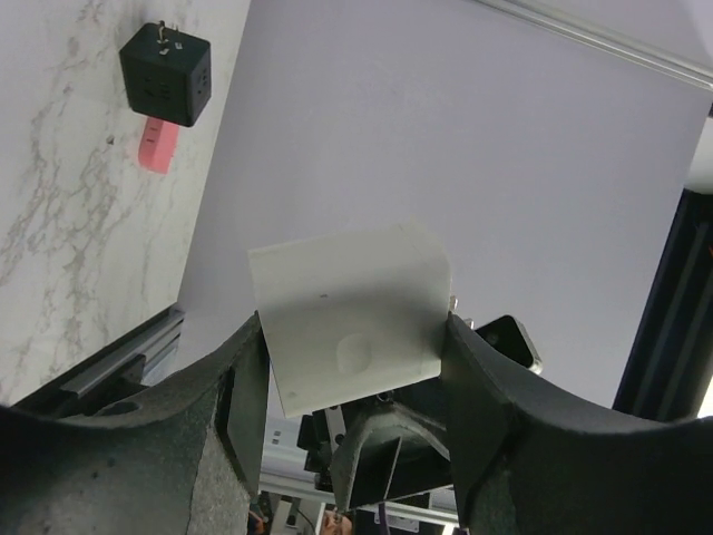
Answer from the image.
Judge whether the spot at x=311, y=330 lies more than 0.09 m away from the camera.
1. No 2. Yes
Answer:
2
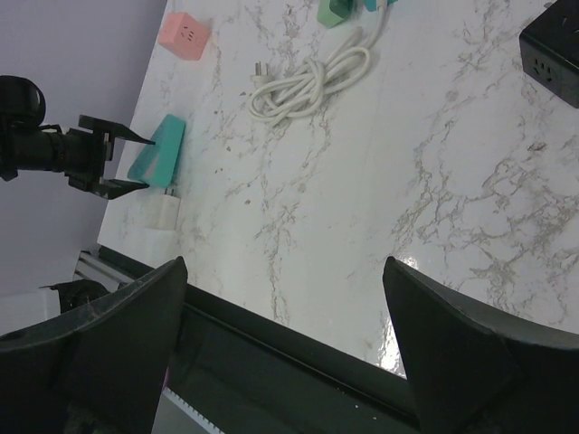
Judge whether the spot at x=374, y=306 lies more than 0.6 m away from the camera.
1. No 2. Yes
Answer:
1
